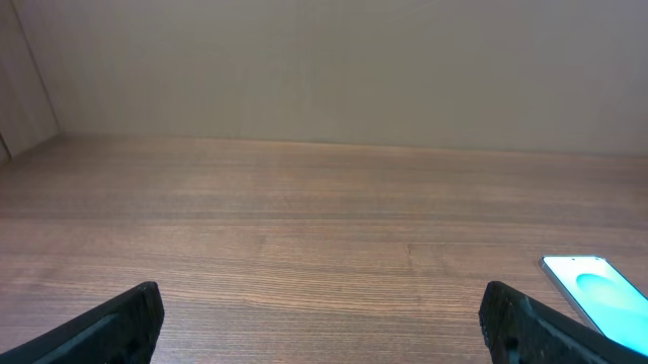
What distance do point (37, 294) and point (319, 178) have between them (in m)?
0.349

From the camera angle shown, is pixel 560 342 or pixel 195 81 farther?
pixel 195 81

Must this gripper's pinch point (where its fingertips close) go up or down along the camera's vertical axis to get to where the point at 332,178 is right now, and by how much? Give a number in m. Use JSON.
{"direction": "up", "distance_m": 0.040}

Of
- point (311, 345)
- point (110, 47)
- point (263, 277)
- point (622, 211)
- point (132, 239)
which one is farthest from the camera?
point (110, 47)

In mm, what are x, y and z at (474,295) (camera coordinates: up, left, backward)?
(-109, -145, -315)

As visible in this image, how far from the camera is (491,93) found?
0.574 m

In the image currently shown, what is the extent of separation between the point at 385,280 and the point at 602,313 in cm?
19.4

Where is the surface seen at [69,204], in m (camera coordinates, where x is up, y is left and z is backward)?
(-0.029, 0.339, -0.431)

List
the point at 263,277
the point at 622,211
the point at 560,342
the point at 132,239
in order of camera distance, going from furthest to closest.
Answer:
the point at 622,211, the point at 132,239, the point at 263,277, the point at 560,342

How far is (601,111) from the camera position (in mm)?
583

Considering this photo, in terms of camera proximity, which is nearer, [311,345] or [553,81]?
[311,345]

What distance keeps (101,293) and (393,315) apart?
0.272m

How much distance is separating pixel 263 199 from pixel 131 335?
1.232 feet

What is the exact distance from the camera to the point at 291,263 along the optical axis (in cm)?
34.8

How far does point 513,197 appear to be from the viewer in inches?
18.72

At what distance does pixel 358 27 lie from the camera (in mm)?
528

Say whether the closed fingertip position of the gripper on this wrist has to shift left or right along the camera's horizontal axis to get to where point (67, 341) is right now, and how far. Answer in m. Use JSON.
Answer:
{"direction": "left", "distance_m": 0.047}

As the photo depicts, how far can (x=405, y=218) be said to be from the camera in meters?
0.424

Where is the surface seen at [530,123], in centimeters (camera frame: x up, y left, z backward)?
(10.9, -37.8, -60.0)

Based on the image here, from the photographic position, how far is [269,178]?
0.504 meters

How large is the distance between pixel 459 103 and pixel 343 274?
409mm

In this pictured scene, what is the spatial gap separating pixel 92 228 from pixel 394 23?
0.515 m

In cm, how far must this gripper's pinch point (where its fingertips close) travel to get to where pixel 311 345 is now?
19.8

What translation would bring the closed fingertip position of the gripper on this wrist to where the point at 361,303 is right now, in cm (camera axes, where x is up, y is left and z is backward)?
(-7.9, -3.6, -20.9)

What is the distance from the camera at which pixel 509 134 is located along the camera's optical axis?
24.06 inches

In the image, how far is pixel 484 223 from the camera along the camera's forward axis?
0.417 m

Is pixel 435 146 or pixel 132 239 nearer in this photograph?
pixel 132 239
